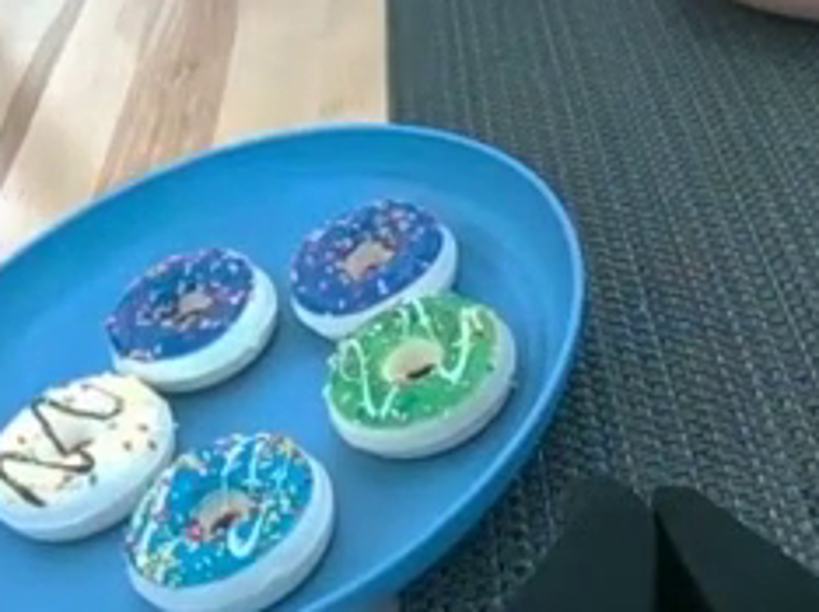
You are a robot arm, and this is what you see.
Taking x as the pixel column, increasing rightward, which object would argmax over x return: the small blue-iced sprinkled donut at (229,536) or the cream donut at (82,449)?
[A] the cream donut
[B] the small blue-iced sprinkled donut
=> [B]
In standard pixel coordinates, does the cream donut at (82,449) have a larger x-coordinate than the small blue-iced sprinkled donut at (229,536)?
[A] no
[B] yes
=> [A]
